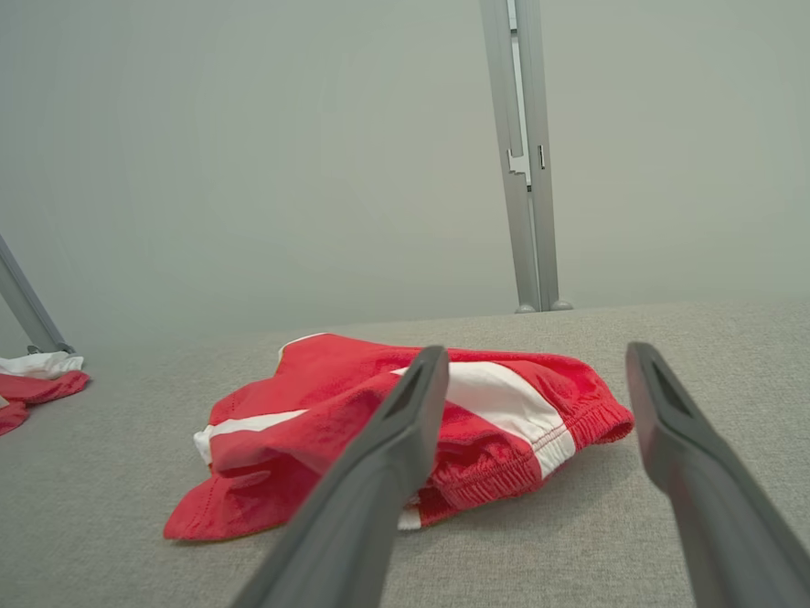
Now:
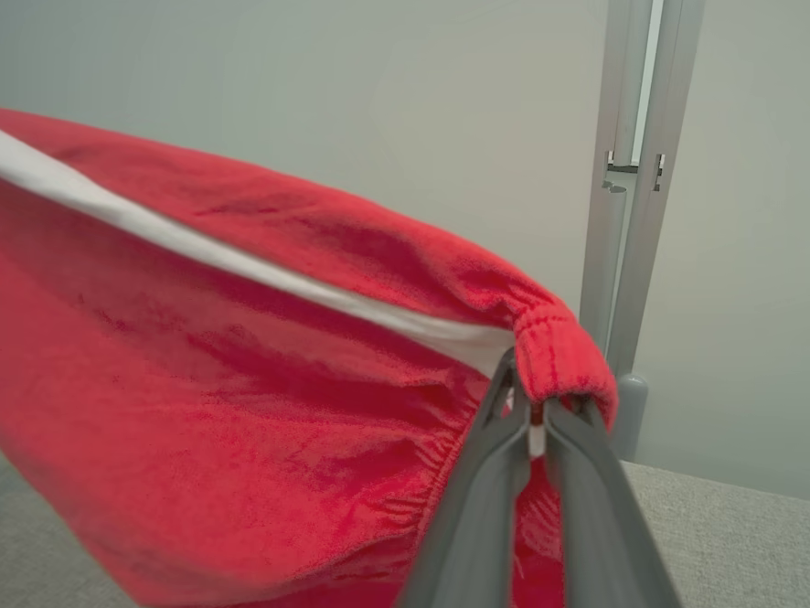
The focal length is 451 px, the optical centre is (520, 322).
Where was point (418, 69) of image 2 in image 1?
[374, 120]
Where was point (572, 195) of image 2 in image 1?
[492, 182]
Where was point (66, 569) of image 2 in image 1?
hidden
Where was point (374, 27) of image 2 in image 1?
[340, 99]
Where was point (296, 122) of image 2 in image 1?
[290, 172]
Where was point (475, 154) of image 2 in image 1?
[423, 168]
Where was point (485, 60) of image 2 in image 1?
[418, 108]
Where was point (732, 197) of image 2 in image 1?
[589, 162]
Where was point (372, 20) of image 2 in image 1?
[338, 95]
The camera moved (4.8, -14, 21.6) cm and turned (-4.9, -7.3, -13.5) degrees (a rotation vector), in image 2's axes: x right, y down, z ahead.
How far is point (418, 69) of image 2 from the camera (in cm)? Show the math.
Same point in image 1: (374, 120)
Lens distortion: small
Corrected for the turn = (374, 120) rotated by (4.9, 7.3, 13.5) degrees = (486, 55)
Parallax in x = 486 − 418 = 68 px
Pixels from centre = 486 − 520 = -34 px
Depth = (focal length × move right − pixels from centre × move ahead) ÷ parallax = (451 × 4.8 − (-34) × 21.6) ÷ 68 = (2164.8 − (-734.4)) ÷ 68 = 2899.2 ÷ 68 = 42.6 cm
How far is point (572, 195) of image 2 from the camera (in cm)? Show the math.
Same point in image 1: (492, 182)
Lens distortion: small
Corrected for the turn = (492, 182) rotated by (4.9, 7.3, 13.5) degrees = (588, 142)
Parallax in y = 142 − 195 = -53 px
Pixels from centre = 142 − 322 = -180 px
Depth = (focal length × move down − pixels from centre × move ahead) ÷ parallax = (451 × (-14) − (-180) × 21.6) ÷ (-53) = (-6314 − (-3888)) ÷ (-53) = -2426 ÷ (-53) = 45.8 cm
